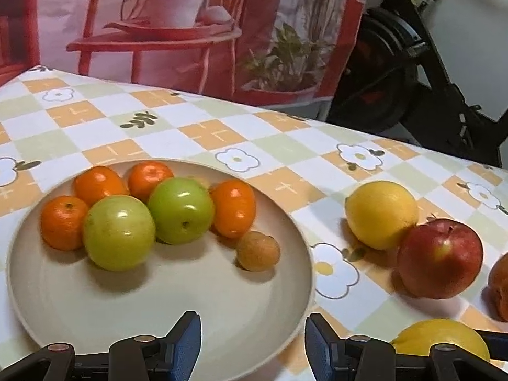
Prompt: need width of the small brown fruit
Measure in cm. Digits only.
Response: 2.9

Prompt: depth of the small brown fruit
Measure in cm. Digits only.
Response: 25.4

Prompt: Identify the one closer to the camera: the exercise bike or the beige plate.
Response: beige plate

